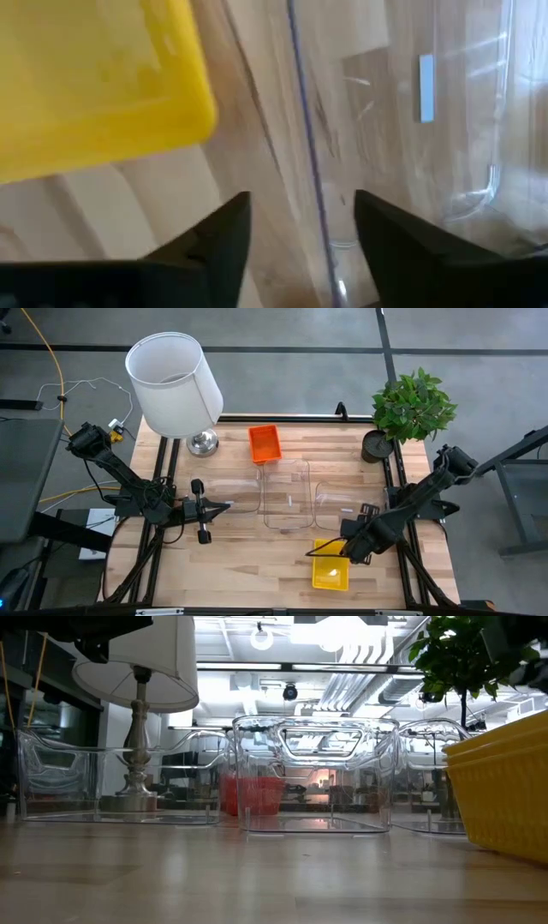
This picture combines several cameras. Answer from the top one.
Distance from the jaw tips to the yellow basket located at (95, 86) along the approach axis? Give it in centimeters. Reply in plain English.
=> The approach-axis offset between the TCP and the yellow basket located at (95, 86) is 7.2 cm.
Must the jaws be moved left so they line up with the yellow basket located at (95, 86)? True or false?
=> True
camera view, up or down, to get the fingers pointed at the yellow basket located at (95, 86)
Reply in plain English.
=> In the gripper's camera frame, the direction toward the yellow basket located at (95, 86) is up.
